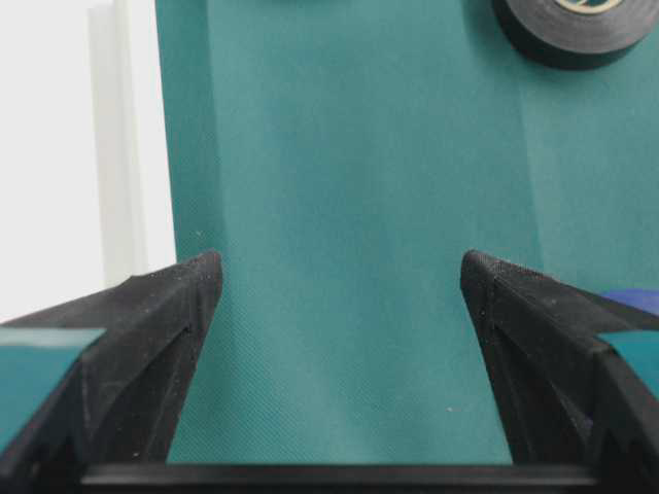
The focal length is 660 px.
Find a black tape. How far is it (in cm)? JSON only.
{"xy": [571, 25], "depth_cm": 26.0}
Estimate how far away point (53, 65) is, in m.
0.29
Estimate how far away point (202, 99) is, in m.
0.28
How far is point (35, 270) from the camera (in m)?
0.28
